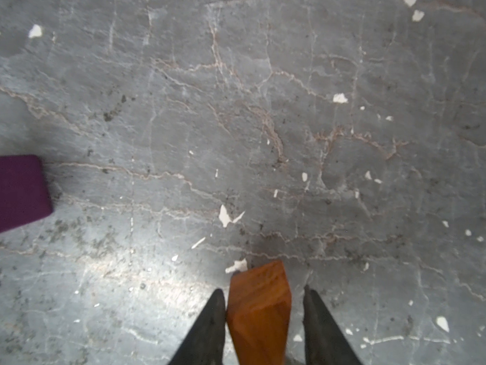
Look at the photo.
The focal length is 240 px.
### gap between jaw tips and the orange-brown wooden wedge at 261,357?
around 2 centimetres

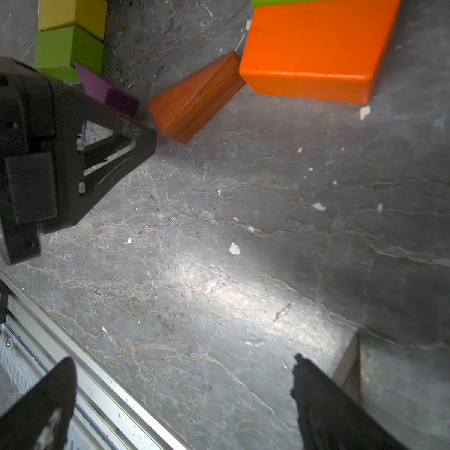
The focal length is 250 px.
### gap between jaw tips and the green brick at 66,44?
around 24 centimetres

